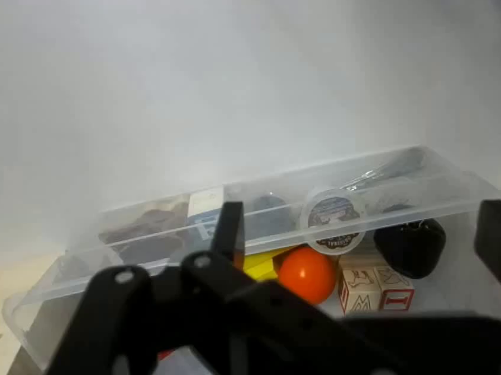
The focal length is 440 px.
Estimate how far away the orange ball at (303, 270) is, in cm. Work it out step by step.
True span ~ 5.0 cm
Edge pixels: (285, 259), (333, 288)
Span in the image = sqrt((333 - 285)**2 + (288 - 259)**2) = 56 px
Depth = focal length * true span / span in the image = 440 * 5.0 / 56 = 39.3 cm
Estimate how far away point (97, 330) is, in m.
0.09
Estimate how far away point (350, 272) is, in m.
0.41
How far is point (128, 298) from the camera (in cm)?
9.9
